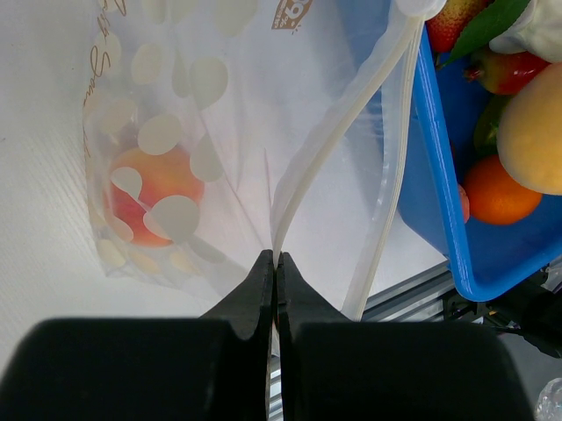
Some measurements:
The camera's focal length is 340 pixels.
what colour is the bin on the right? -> blue
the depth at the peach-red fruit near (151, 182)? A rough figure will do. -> 292 millimeters
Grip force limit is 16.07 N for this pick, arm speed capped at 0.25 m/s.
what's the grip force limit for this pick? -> 16.07 N
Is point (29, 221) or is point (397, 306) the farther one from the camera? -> point (397, 306)
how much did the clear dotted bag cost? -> Can't tell the bag's price from a photo.
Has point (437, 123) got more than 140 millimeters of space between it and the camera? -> yes
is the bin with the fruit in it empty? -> No, it has several fruit-like items in it.
